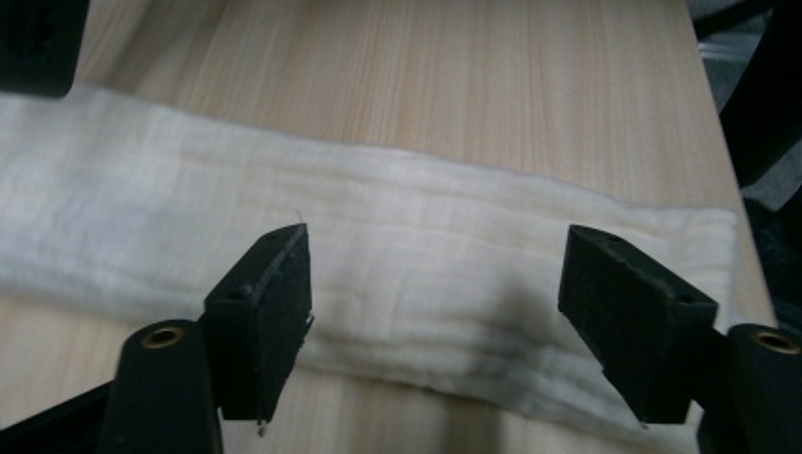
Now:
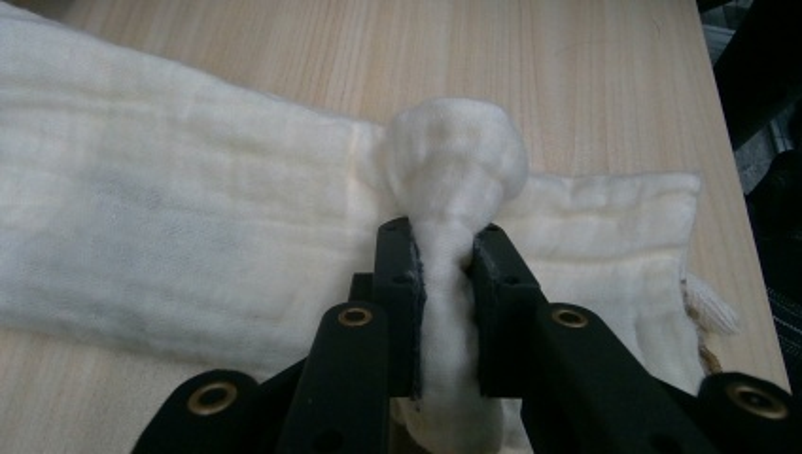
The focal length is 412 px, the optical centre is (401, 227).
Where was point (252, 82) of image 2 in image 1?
[303, 139]
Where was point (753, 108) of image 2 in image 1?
[785, 126]
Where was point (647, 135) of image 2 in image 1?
[651, 167]
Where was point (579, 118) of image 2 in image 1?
[586, 155]
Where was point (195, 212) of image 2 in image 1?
hidden
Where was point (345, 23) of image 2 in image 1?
[378, 85]
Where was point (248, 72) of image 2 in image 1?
[300, 132]
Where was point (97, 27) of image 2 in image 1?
[183, 103]
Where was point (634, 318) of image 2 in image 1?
hidden
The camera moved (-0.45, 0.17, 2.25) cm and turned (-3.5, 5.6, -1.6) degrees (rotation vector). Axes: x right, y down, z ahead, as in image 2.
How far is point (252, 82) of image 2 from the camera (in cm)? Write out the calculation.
In image 1: (303, 139)
Lens distortion: small
With the camera's turn undone = (303, 139) rotated by (3.5, -5.6, 1.6) degrees = (260, 106)
Parallax in y = 106 − 82 = 24 px
Pixels from centre = 106 − 227 = -121 px
Depth = (focal length × move down − pixels from centre × move ahead) / parallax = (412 × 0.17 − (-121) × 2.25) / 24 = (70.04 − (-272.25)) / 24 = 342.29 / 24 = 14.3 cm
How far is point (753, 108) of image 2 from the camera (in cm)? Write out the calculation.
In image 1: (785, 126)
Lens distortion: small
With the camera's turn undone = (785, 126) rotated by (3.5, -5.6, 1.6) degrees = (724, 118)
Parallax in x = 724 − 753 = -29 px
Pixels from centre = 724 − 401 = 323 px
Depth = (focal length × move right − pixels from centre × move ahead) / parallax = (412 × (-0.45) − 323 × 2.25) / (-29) = (-185.4 − 726.75) / (-29) = -912.15 / (-29) = 31.5 cm
